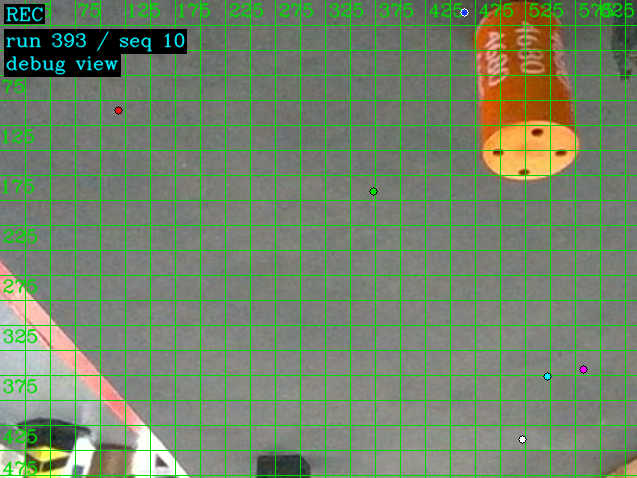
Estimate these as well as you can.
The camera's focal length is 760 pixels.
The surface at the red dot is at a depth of 48.1 cm.
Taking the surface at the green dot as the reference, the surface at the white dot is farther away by 58.2 cm.
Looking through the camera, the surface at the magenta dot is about 84.3 cm away.
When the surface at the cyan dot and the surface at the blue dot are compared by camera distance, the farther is the surface at the cyan dot.
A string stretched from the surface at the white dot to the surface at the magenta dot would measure 31.7 cm.
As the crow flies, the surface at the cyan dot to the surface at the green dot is 44.6 cm.
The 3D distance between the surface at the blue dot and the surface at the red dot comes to 22.5 cm.
